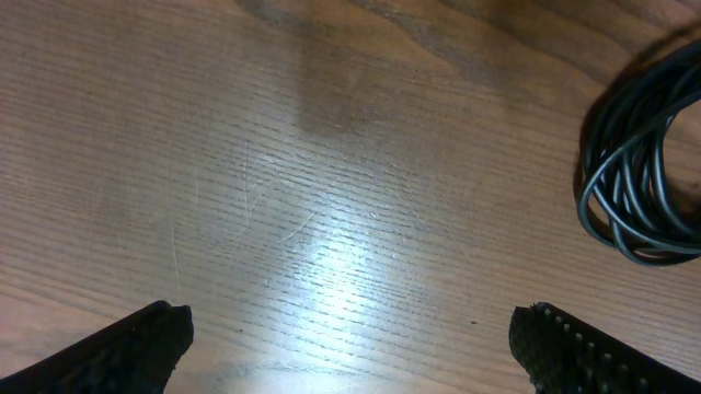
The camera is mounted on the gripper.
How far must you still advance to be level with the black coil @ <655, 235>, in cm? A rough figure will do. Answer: Something like 6 cm.
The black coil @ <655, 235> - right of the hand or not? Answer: Yes
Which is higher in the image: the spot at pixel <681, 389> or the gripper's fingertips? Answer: In the image, the gripper's fingertips appear higher than the spot at pixel <681, 389>.
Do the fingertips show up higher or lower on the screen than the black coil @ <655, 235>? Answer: In the image, the fingertips appear lower than the black coil @ <655, 235>.
